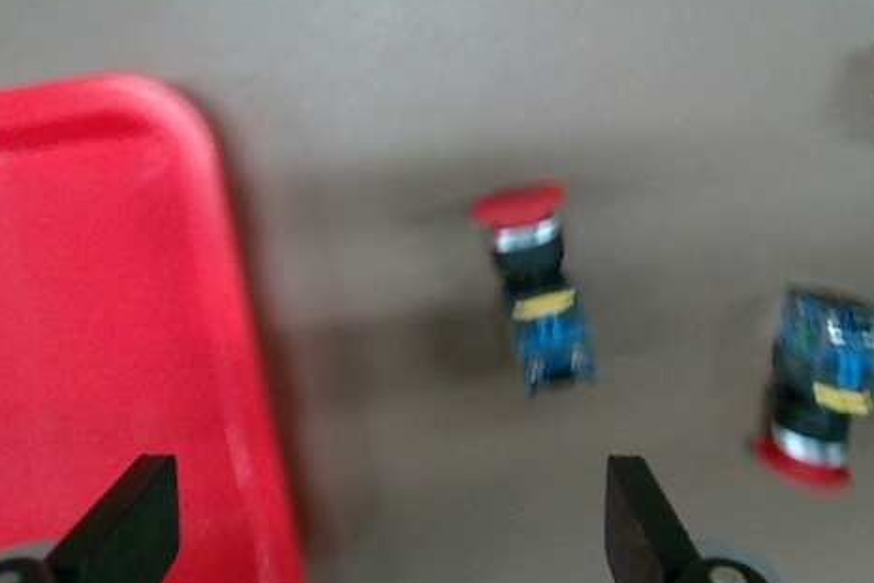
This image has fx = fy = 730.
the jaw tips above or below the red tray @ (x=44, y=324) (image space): below
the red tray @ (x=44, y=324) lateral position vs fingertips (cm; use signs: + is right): -15.9
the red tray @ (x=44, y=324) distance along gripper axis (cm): 14.4
